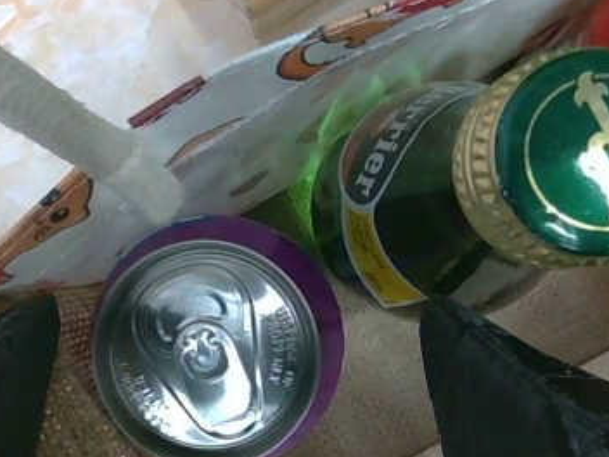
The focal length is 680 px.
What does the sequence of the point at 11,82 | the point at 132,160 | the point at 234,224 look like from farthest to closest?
the point at 234,224
the point at 132,160
the point at 11,82

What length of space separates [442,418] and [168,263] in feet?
0.23

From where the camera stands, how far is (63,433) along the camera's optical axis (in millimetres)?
141

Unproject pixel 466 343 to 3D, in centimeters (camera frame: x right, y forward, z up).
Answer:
(2.8, 12.4, -2.1)

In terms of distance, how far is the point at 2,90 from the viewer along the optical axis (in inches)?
3.51

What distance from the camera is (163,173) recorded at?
0.441ft

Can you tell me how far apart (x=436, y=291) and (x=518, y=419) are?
5.1cm

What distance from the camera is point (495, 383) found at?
4.31 inches

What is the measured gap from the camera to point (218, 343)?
0.506ft

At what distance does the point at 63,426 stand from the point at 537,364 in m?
0.10

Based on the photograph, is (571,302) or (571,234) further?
(571,302)

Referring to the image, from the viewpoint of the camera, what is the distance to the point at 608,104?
99mm

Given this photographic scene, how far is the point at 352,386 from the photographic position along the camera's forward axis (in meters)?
0.27

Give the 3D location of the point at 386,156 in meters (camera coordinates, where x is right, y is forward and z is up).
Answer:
(0.017, 0.149, 0.016)

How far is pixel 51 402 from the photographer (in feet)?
0.46

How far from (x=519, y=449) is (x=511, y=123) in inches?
1.84

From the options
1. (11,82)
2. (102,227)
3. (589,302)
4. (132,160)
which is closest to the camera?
(11,82)

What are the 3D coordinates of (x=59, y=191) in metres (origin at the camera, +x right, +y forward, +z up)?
(-0.045, 0.121, 0.007)

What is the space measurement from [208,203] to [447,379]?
0.271 ft

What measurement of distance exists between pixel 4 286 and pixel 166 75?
156 mm

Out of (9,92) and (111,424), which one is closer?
(9,92)

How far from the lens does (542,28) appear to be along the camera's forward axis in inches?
7.82

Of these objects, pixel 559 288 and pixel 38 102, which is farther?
pixel 559 288
